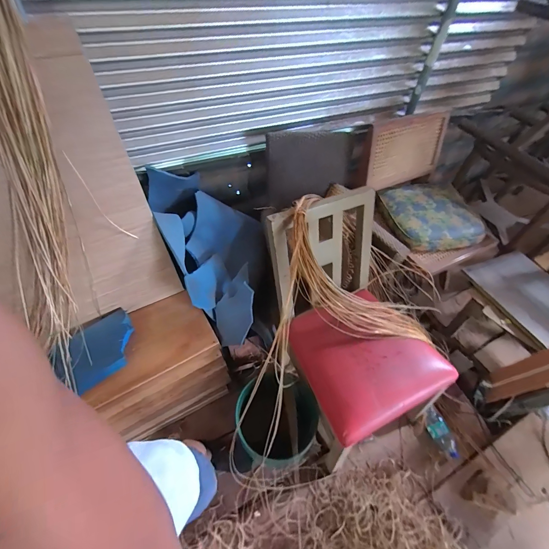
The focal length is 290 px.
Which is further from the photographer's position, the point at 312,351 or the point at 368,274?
the point at 368,274

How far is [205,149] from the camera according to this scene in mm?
1227

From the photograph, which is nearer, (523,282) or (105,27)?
(105,27)

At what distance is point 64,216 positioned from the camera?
94.1cm

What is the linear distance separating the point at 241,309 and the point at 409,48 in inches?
52.04

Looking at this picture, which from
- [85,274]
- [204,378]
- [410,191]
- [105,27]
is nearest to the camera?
[105,27]

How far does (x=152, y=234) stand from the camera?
108.5cm

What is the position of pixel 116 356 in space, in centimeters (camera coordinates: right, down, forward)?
(-56.1, 29.1, 102.9)

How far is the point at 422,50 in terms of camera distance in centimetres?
128.1

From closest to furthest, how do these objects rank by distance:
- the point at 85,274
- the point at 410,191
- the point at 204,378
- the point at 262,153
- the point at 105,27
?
the point at 105,27
the point at 85,274
the point at 204,378
the point at 262,153
the point at 410,191

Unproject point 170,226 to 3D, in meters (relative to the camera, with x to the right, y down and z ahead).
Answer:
(-0.422, -0.197, 1.178)

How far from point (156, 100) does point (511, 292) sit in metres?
1.715

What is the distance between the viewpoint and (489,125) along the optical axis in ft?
6.122

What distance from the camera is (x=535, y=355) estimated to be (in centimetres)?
110.4

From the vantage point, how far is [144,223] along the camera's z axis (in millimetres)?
1055

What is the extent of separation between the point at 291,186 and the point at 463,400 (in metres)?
1.284

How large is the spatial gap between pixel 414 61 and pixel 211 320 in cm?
145.8

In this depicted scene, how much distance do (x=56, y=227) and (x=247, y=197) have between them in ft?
2.572

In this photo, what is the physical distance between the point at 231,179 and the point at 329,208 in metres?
0.605

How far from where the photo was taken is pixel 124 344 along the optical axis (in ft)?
3.492

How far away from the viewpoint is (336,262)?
1.083m

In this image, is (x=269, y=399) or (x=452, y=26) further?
(x=452, y=26)

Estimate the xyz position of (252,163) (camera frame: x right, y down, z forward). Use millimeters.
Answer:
(-102, -511, 1332)
